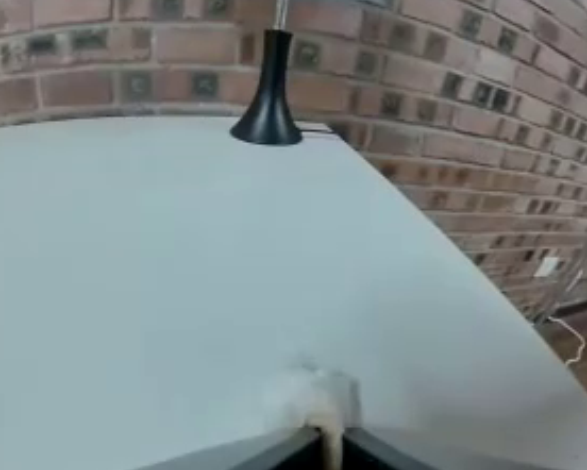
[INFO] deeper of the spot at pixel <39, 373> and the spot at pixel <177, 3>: the spot at pixel <177, 3>
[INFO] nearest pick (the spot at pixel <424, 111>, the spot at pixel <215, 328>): the spot at pixel <215, 328>
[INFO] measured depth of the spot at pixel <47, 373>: 117 millimetres
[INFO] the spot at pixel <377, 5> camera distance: 455 millimetres
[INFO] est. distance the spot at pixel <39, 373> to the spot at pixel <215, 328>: 85 millimetres
